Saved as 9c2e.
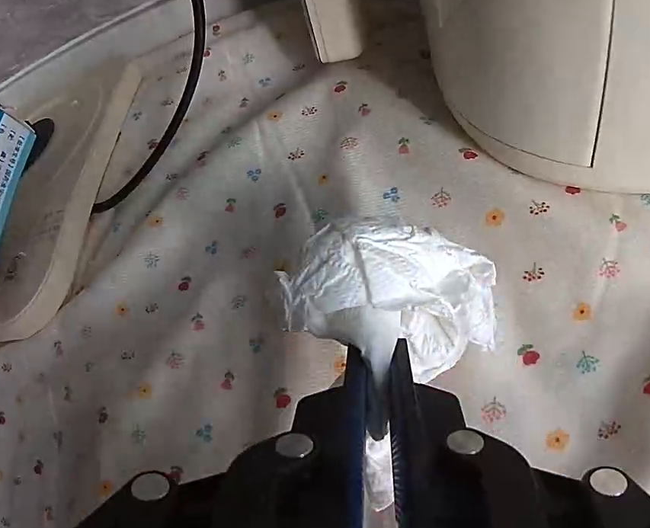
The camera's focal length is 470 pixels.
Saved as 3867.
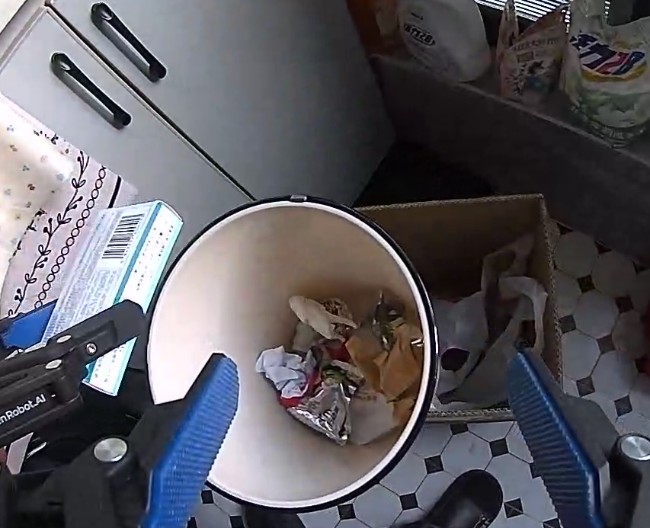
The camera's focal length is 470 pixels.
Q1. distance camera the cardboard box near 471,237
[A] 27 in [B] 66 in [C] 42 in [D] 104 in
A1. A

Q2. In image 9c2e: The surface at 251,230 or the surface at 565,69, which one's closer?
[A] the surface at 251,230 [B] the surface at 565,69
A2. B

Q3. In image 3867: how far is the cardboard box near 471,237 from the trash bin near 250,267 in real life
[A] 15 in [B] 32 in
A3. A

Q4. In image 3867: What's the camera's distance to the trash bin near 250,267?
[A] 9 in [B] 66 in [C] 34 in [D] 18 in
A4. D

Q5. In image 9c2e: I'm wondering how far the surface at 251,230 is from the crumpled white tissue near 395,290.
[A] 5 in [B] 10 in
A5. A

